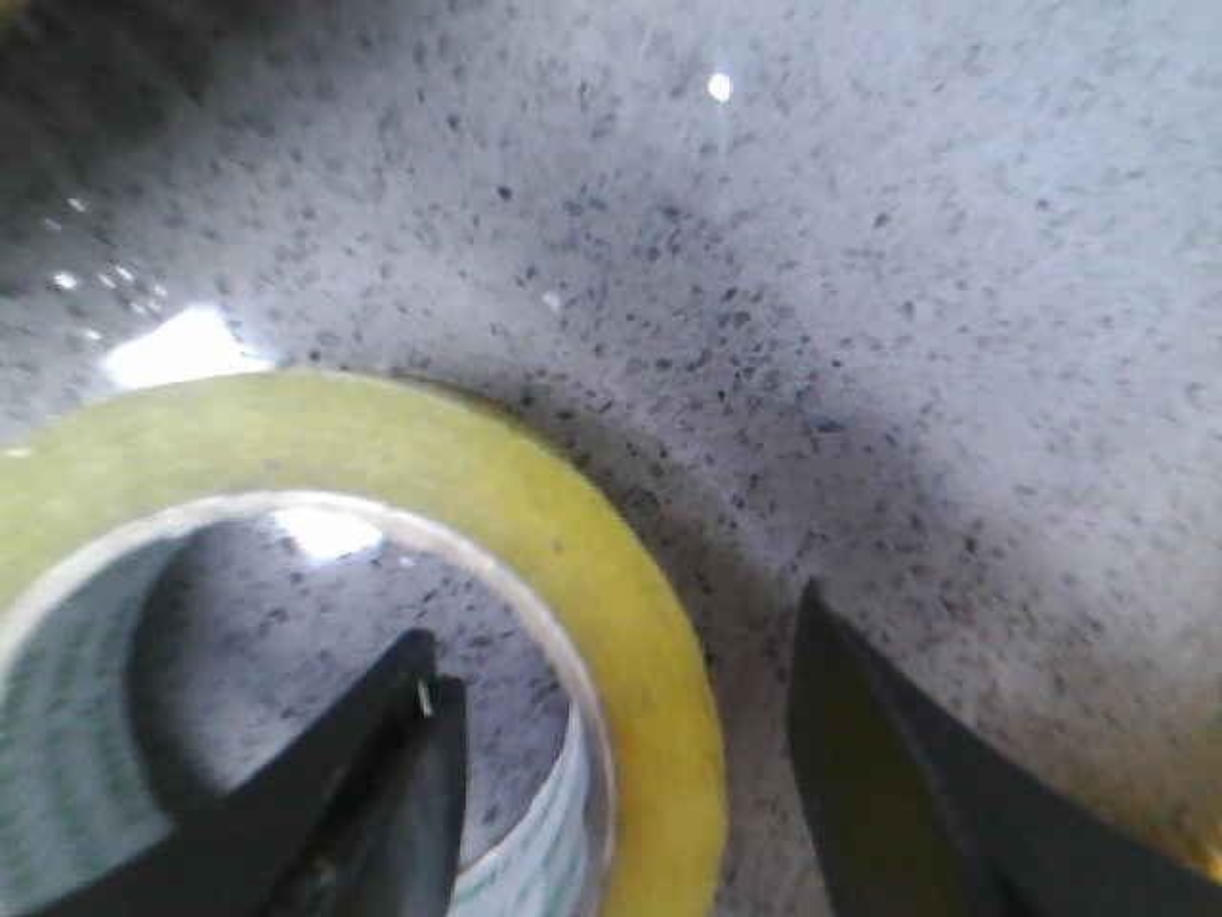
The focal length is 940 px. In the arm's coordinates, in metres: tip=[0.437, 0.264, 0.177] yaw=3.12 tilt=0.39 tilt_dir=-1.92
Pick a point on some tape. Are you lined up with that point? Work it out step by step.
Tape: pixel (128, 472)
Where the gripper would land: (625, 687)
Offset right in the picture ≈ -0.059 m
Offset up in the picture ≈ 0.029 m
Picture right, in the arm's axes = (cos(yaw), sin(yaw)) = (cos(3.12), sin(3.12)) = (-1.000, 0.022)
Picture up, in the arm's axes = (-sin(yaw), cos(yaw)) = (-0.022, -1.000)
Move = offset right × picture right + offset up × picture up = -0.059 × (-1.000, 0.022) + 0.029 × (-0.022, -1.000) = (0.058, -0.030) m
New position = tip + move = (0.437, 0.264) + (0.058, -0.030) = (0.495, 0.234) m
Distance to move = √(0.058² + (-0.030)²) = 0.065 m
Lined up (within 0.02 m)? 0.065 ≥ 0.02, so no
